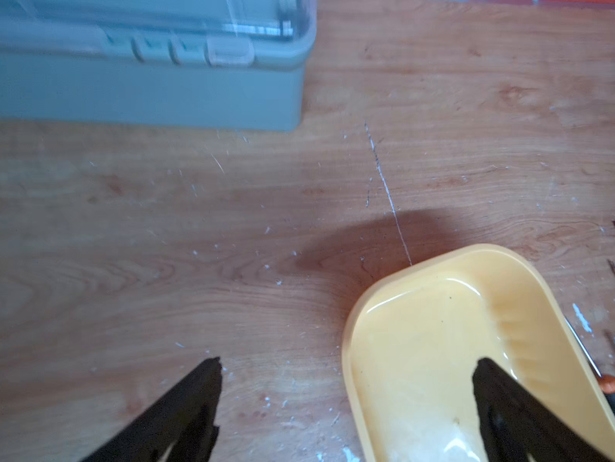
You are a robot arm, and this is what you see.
Determine how far the end effector tips are from the storage box at [422, 339].
a: 16 centimetres
b: 34 centimetres

a: 16 centimetres

Up or down from the gripper's aim in the wrist cam: how far to the grey box at [130, 79]?
a: up by 9 centimetres
b: down by 9 centimetres

a: up by 9 centimetres

Find the left/right offset of the grey box at [130, 79] relative to the tips of the gripper.
a: right by 16 centimetres
b: left by 16 centimetres

b: left by 16 centimetres

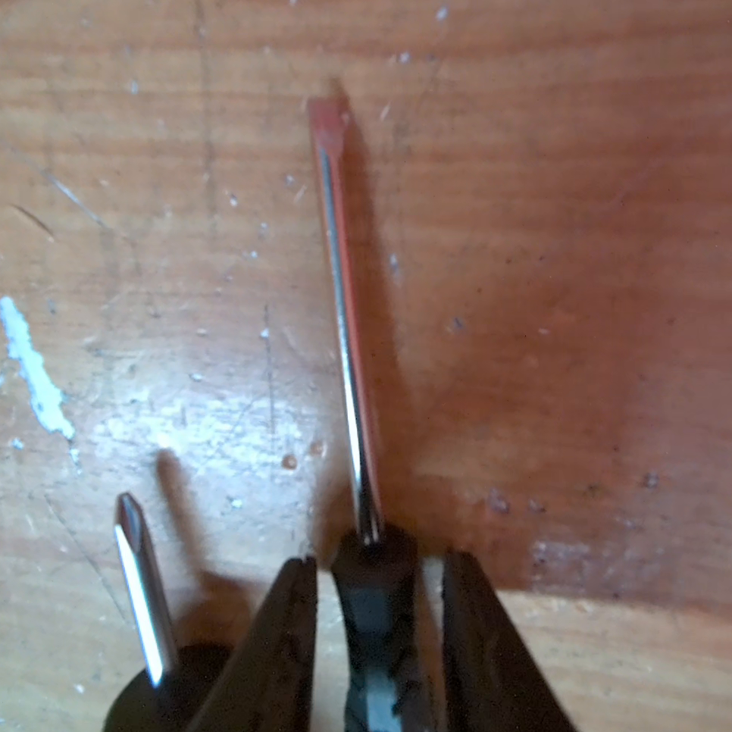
Determine how far the end effector tips are from the black-handled screwdriver at [348, 291].
a: 5 centimetres
b: 4 centimetres
c: 3 centimetres
d: 8 centimetres

a: 5 centimetres

Find the left/right offset of the stubby screwdriver at [142, 588] relative to the tips of the gripper.
a: right by 4 centimetres
b: left by 4 centimetres

b: left by 4 centimetres

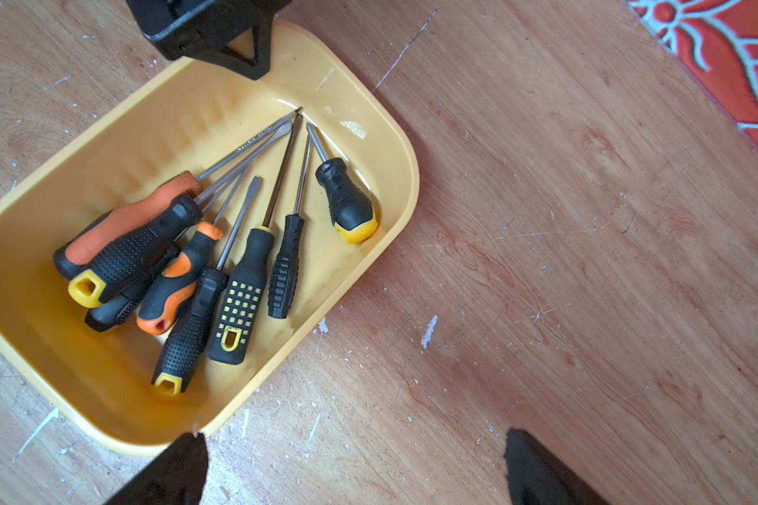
Determine how far the end effector tips are from the box at [1, 233].
a: 12 centimetres
b: 23 centimetres

b: 23 centimetres

Find the left/right offset of the short black-and-yellow screwdriver at [345, 198] relative to the tips of the gripper. A rough figure will do.

left by 1 centimetre

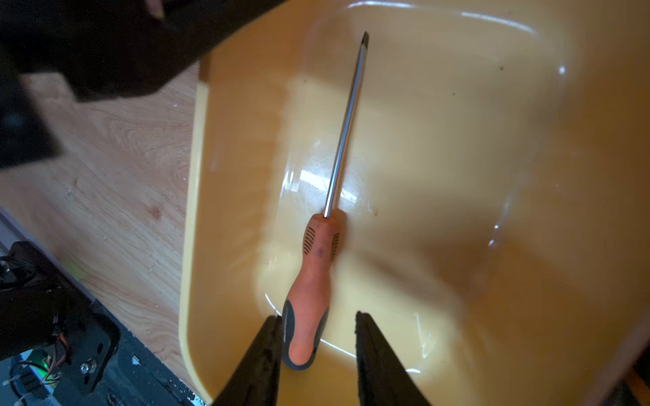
Determine how far the end effector tips are from the tray at [440, 140].
a: 8 centimetres
b: 5 centimetres
c: 11 centimetres

c: 11 centimetres

